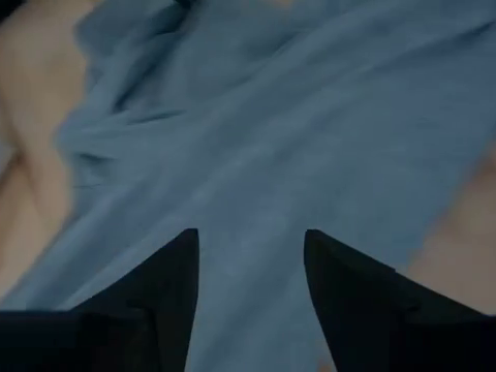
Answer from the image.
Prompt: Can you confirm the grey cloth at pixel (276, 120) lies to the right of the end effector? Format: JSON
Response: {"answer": true}

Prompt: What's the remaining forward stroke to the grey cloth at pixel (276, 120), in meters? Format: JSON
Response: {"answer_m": 0.148}

